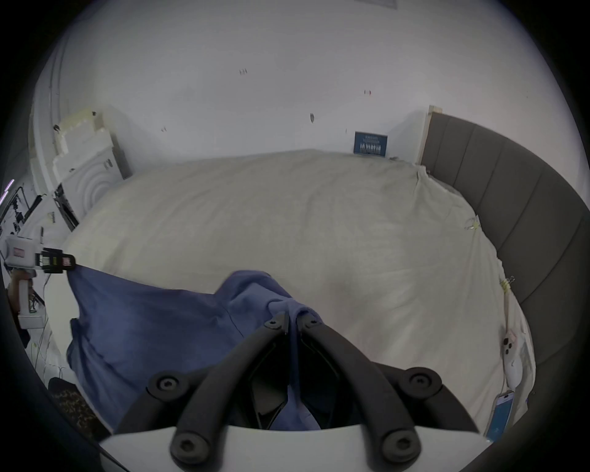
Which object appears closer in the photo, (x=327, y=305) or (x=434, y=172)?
(x=327, y=305)

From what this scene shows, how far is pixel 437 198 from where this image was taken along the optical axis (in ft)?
1.402

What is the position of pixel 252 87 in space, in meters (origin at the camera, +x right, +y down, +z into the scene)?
(-0.219, -0.755, 0.655)

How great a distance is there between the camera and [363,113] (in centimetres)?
68.6

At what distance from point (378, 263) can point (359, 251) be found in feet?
0.144

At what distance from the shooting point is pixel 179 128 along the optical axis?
2.666 ft

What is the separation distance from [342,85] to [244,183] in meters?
0.673

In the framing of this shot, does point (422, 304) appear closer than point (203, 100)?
Yes

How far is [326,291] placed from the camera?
26.6 cm

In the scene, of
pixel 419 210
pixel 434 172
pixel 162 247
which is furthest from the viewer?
pixel 434 172

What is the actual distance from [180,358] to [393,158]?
106.4 centimetres

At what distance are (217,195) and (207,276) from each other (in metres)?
0.303

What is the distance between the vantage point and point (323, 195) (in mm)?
467

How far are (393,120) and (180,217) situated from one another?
1022 mm

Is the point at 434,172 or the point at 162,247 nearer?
the point at 162,247

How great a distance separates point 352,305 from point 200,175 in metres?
0.744

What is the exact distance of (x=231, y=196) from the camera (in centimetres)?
49.5

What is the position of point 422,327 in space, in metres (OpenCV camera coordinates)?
(0.194, 0.139, 0.196)

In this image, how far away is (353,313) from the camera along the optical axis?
0.770ft

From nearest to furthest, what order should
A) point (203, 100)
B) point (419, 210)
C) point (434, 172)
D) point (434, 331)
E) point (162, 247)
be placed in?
1. point (434, 331)
2. point (162, 247)
3. point (419, 210)
4. point (434, 172)
5. point (203, 100)

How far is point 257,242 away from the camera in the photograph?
13.80 inches

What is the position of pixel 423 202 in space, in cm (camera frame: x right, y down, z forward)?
(37.5, -9.8, 41.6)

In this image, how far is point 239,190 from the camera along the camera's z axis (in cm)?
51.9
